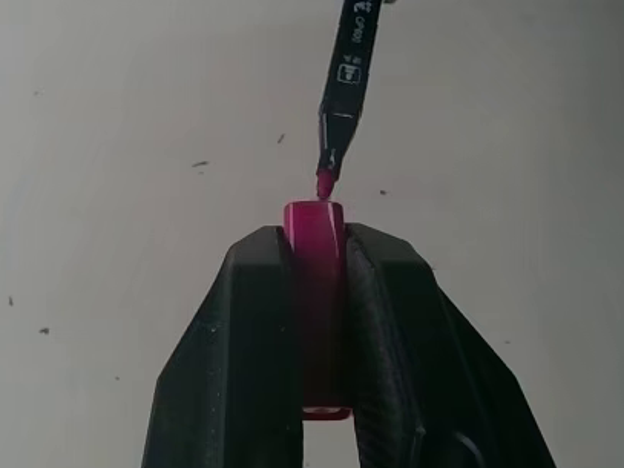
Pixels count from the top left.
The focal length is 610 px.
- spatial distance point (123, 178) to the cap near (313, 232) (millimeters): 150
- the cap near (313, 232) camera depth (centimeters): 9
